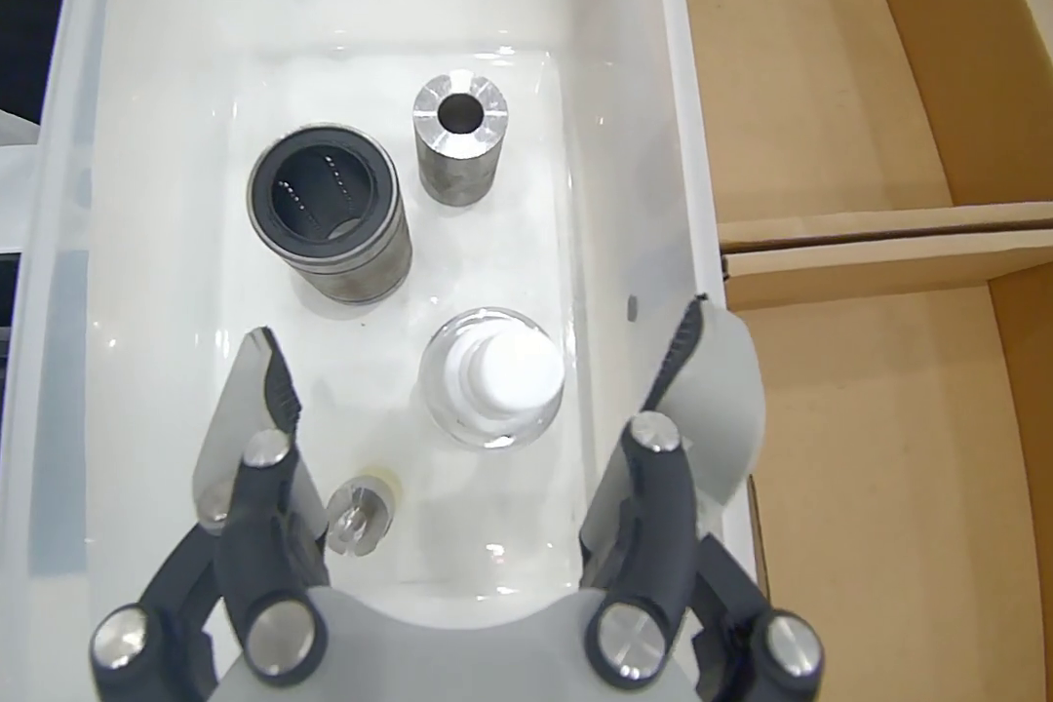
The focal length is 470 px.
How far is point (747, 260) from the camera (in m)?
0.162
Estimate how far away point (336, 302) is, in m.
0.220
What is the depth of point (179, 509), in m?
0.185
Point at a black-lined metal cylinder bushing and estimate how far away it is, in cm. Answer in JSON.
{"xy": [322, 196], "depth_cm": 19.2}
